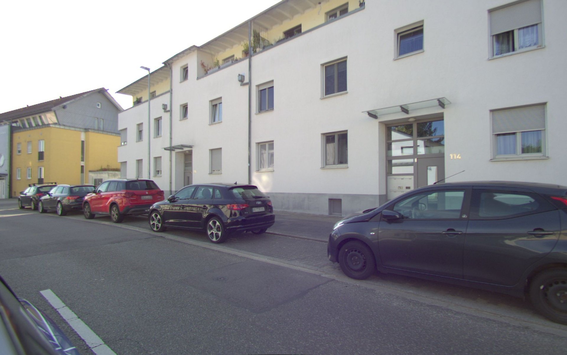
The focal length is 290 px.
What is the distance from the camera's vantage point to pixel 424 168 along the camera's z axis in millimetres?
9746

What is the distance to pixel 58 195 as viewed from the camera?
14038 millimetres

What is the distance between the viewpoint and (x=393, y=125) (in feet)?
34.7

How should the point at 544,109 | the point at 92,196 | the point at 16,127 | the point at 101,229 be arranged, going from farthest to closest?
the point at 16,127, the point at 92,196, the point at 101,229, the point at 544,109

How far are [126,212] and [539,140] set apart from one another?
41.6 feet

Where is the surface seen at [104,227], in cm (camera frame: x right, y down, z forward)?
(-559, 160, 943)

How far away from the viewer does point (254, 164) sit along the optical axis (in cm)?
1425

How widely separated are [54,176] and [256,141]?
1108 inches

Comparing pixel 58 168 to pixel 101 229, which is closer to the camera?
pixel 101 229

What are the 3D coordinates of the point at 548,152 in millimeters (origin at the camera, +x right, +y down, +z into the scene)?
(6748, -582, 7378)

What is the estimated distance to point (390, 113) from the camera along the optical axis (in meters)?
9.90

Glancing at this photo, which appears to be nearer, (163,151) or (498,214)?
(498,214)

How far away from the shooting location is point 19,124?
116 feet

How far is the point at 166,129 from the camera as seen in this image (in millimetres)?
19972

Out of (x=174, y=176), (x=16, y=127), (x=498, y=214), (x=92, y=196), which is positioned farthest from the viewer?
(x=16, y=127)

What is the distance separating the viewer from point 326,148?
11.8 meters

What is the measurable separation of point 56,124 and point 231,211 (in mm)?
34694

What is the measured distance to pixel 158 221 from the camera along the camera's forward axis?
8605mm

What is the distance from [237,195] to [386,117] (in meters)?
5.98

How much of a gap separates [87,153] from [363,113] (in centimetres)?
3382

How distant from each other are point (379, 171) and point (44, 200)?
16076 millimetres

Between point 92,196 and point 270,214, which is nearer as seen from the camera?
point 270,214

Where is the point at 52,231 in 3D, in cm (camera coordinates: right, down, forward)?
(-674, 158, 874)
